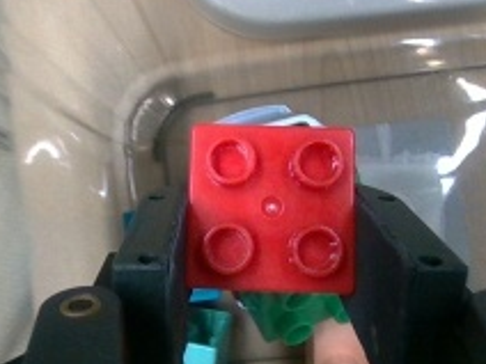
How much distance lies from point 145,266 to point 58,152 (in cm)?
13.1

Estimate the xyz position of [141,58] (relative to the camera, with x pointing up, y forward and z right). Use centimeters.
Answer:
(4.8, 19.3, -4.0)

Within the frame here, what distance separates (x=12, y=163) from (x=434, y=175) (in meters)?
0.160

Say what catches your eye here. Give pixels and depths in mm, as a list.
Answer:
- green brick (288, 316): 128 mm

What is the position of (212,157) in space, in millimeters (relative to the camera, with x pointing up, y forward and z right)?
(5, 102, -6)

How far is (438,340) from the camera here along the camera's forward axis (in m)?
0.076

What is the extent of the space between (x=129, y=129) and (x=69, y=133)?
0.023 m

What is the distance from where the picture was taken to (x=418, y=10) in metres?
0.191

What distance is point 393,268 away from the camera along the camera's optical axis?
0.262 ft

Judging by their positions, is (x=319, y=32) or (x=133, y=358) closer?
(x=133, y=358)

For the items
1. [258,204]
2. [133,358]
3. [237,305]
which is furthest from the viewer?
[237,305]

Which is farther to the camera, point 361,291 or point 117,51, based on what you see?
point 117,51

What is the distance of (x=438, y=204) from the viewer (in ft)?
0.614

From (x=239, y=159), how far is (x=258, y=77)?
0.096 m

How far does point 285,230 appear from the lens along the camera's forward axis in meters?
0.100

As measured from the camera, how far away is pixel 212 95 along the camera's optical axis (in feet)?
0.630

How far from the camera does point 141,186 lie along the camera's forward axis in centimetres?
18.9

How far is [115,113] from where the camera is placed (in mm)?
191
